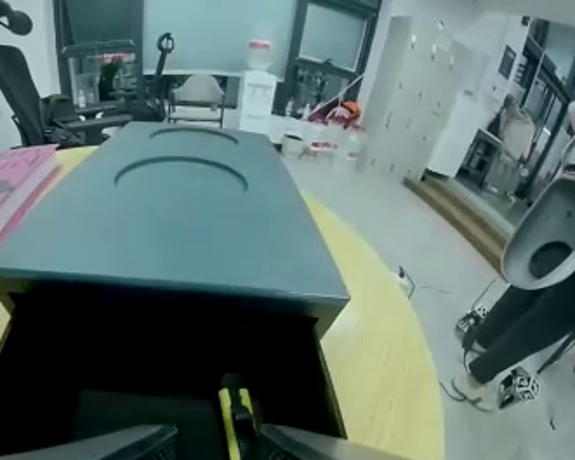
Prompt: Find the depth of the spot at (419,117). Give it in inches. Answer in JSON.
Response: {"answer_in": 115.7}

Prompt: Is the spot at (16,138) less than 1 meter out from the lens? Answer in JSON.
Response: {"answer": false}

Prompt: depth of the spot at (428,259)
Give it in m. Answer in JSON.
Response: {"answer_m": 1.916}

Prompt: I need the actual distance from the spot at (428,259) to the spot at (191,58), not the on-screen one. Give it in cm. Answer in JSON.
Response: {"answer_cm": 295.1}

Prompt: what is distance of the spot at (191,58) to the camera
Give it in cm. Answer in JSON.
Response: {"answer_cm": 262.0}

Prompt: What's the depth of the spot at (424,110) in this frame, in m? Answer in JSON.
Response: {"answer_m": 2.902}

